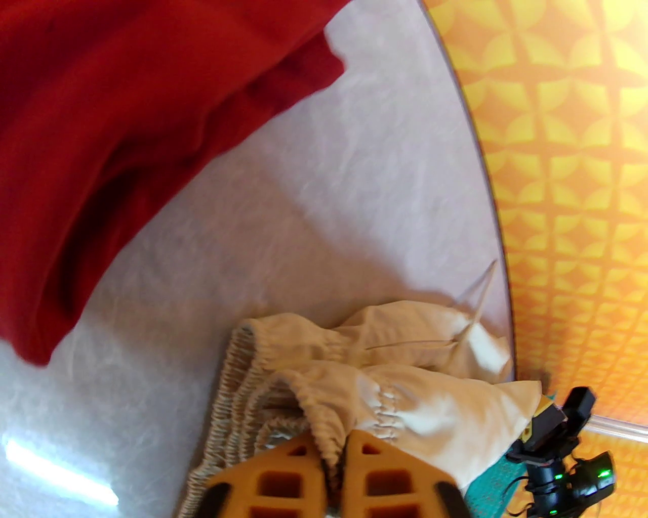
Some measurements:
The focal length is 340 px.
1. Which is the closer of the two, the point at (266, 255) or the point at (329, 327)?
Going with the point at (266, 255).
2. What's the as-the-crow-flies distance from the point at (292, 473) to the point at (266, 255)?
approx 8.0 cm
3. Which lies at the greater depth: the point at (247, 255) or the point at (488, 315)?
the point at (488, 315)
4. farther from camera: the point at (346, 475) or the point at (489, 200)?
That would be the point at (489, 200).
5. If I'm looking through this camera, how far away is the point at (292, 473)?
Around 6.6 cm.
